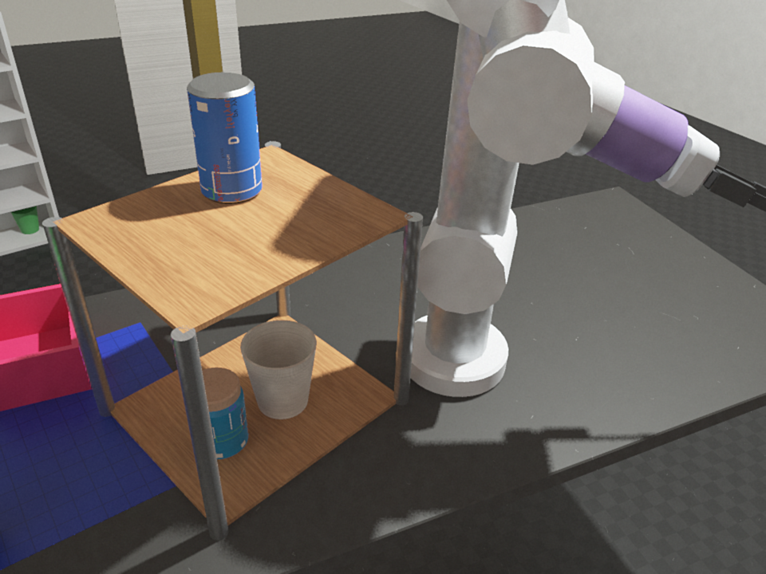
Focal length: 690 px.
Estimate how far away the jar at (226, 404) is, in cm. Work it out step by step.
Real span ~ 10.2 cm
Edges: (220, 367), (234, 454)
Span in the image = sqrt((234 - 220)**2 + (454 - 367)**2) = 88 px
Distance from the camera = focal length * real span / span in the image = 690 * 10.2 / 88 = 80.0 cm
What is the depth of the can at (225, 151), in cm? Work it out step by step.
Real span ~ 13.2 cm
Edges: (219, 73), (230, 203)
Span in the image = sqrt((230 - 219)**2 + (203 - 73)**2) = 130 px
Distance from the camera = focal length * real span / span in the image = 690 * 13.2 / 130 = 70.1 cm
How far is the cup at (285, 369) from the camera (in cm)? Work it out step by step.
Real span ~ 11.7 cm
Edges: (270, 321), (299, 412)
Span in the image = sqrt((299 - 270)**2 + (412 - 321)**2) = 96 px
Distance from the camera = focal length * real span / span in the image = 690 * 11.7 / 96 = 84.1 cm
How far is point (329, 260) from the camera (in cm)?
65.3
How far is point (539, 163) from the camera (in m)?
3.307
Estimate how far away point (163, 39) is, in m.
2.784
